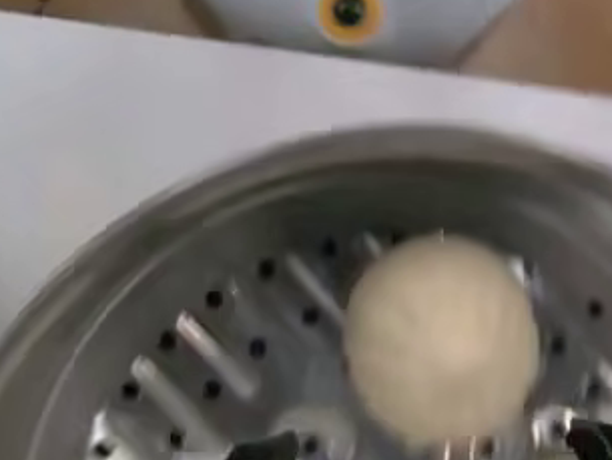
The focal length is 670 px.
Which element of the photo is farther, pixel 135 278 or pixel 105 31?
pixel 105 31

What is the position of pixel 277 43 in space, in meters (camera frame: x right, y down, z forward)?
(-0.036, -0.267, 0.998)

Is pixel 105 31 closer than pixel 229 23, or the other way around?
pixel 105 31

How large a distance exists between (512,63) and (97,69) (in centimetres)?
94.5

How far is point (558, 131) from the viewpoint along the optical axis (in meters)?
0.416

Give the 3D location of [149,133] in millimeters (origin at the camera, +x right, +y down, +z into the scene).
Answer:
(-89, -55, 408)

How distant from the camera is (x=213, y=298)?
257mm

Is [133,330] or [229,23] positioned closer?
[133,330]

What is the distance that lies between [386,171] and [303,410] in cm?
9.6

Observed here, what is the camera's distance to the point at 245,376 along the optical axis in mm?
254

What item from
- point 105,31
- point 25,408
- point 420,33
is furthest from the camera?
point 420,33

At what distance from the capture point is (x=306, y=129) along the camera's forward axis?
412 millimetres

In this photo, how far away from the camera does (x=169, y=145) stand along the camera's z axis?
1.340 ft

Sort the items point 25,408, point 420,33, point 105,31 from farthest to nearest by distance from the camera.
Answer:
point 420,33
point 105,31
point 25,408

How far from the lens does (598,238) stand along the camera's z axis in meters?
0.247

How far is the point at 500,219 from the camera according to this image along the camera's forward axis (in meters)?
0.253

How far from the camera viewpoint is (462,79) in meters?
0.416

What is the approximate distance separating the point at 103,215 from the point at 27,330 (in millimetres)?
210

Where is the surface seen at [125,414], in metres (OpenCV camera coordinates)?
(-0.065, 0.068, 0.251)

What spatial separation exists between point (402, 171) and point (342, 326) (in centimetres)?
6.2

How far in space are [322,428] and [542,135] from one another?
0.844 feet

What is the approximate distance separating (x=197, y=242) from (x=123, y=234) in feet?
0.130

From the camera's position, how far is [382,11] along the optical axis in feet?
3.190
